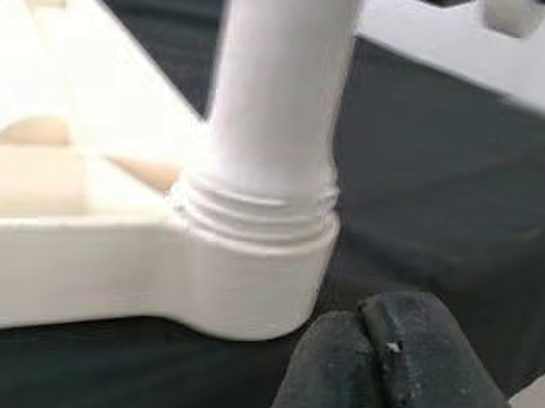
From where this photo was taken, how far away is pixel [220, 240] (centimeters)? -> 20.4
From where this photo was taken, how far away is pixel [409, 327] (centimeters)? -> 7.6
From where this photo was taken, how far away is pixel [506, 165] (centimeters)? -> 44.5
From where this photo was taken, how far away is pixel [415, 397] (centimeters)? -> 6.4
